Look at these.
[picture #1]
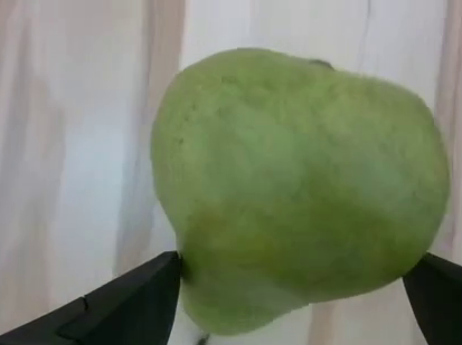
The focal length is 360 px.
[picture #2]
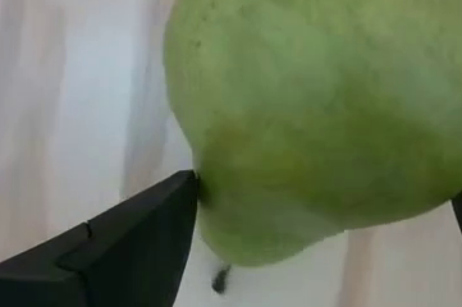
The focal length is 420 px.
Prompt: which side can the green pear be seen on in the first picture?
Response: right

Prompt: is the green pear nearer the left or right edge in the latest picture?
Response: right

